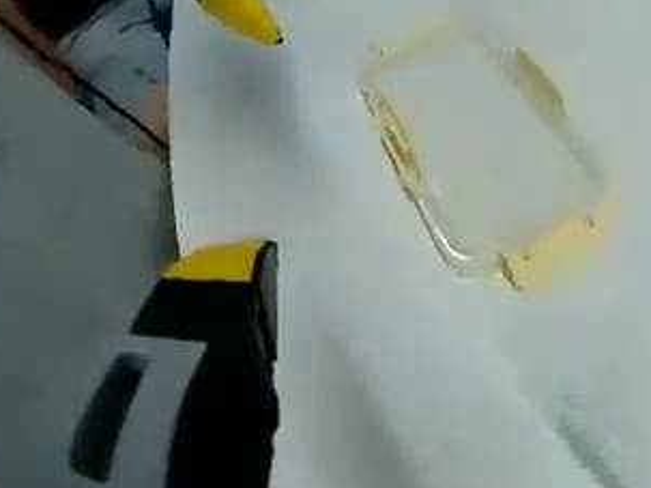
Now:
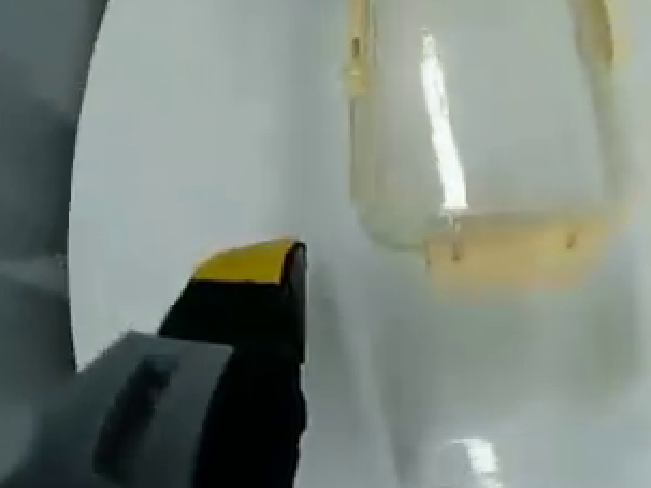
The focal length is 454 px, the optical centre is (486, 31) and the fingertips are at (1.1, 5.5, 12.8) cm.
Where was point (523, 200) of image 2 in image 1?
[548, 212]
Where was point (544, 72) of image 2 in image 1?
[524, 135]
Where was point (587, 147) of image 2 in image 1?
[573, 168]
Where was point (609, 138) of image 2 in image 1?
[587, 162]
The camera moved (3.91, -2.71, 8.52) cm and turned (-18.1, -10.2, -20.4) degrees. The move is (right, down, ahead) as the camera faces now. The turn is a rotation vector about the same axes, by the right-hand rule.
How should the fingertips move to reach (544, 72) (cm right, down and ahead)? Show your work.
Match in image 1: (524, 135)
Lens distortion: small
With the camera's turn undone = (524, 135) rotated by (18.1, 10.2, 20.4) degrees = (591, 14)
Disparity in y = 14 - 72 = -58 px
Pixels from centre = 14 - 31 = -17 px
Depth = (focal length × move down - pixels from centre × move ahead) / disparity = (454 × (-2.71) - (-17) × 8.52) / (-58) = (-1230.34 - (-144.84)) / (-58) = -1085.5 / (-58) = 18.7 cm
Right of the camera = (x - centre x) × depth / focal length = (544 - 486) × 18.7 / 454 = 2.4 cm
Down from the camera = (y - centre y) × depth / focal length = (72 - 31) × 18.7 / 454 = 1.7 cm
From the fingertips = (right, down, depth) - fingertips = (2.4, 1.7, 18.7) - (1.1, 5.5, 12.8) = (1.3, -3.8, 5.9) cm
Is that point where the fingertips would close? no
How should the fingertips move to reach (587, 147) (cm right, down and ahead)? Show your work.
Match in image 1: (573, 168)
Lens distortion: small
With the camera's turn undone = (573, 168) rotated by (18.1, 10.2, 20.4) degrees = (624, 61)
Disparity in y = 61 - 147 = -86 px
Pixels from centre = 61 - 31 = 30 px
Depth = (focal length × move down - pixels from centre × move ahead) / disparity = (454 × (-2.71) - 30 × 8.52) / (-86) = (-1230.34 - 255.6) / (-86) = -1485.94 / (-86) = 17.3 cm
Right of the camera ≈ 4.0 cm
Down from the camera ≈ 4.6 cm
From the fingertips = (right, down, depth) - fingertips = (4.0, 4.6, 17.3) - (1.1, 5.5, 12.8) = (2.9, -0.9, 4.5) cm
Is that point where the fingertips would close? no
